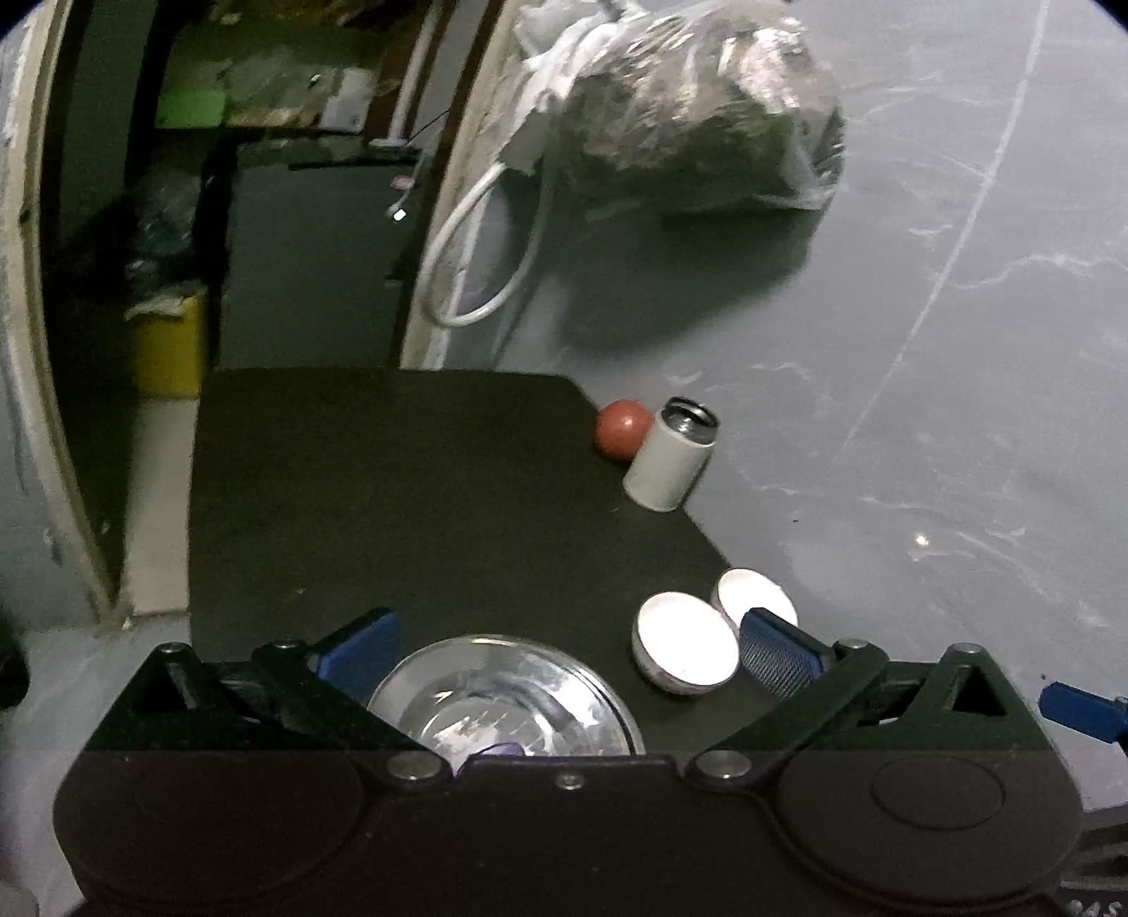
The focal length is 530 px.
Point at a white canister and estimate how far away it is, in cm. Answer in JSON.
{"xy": [675, 450], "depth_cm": 51.2}
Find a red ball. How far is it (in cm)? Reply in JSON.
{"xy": [624, 422], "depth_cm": 56.6}
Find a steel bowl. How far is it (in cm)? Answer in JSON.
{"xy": [464, 695], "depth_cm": 30.0}
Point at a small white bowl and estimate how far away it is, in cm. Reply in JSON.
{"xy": [687, 651], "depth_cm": 36.6}
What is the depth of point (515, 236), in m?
0.779
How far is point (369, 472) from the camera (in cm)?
44.7
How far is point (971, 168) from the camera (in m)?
0.270
